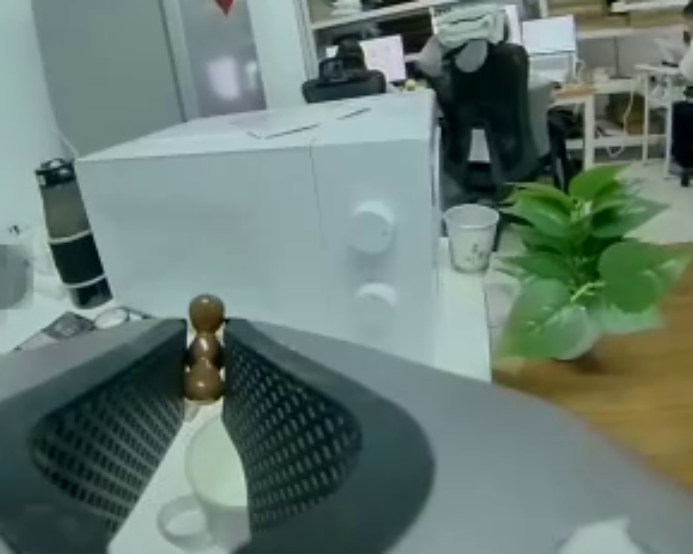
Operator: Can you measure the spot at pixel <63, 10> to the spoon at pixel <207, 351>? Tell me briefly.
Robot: Around 114.2 cm.
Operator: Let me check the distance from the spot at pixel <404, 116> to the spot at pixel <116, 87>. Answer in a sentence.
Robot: That's roughly 81.9 cm.
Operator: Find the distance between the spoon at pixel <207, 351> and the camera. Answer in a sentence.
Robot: It's 11.0 cm away.
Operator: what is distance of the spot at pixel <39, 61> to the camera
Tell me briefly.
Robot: Looks like 69.4 cm.
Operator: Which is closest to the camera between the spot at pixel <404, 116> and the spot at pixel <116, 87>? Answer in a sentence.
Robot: The spot at pixel <404, 116> is closest.
